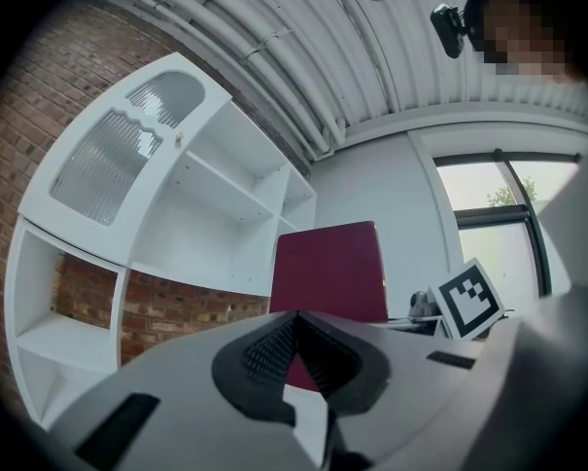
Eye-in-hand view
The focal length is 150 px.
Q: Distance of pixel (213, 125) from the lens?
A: 21 inches
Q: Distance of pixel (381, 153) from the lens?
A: 44 inches
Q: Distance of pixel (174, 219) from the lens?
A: 19 inches
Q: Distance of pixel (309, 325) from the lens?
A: 4 inches
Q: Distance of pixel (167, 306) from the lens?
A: 18 inches
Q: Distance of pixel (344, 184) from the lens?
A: 48 inches
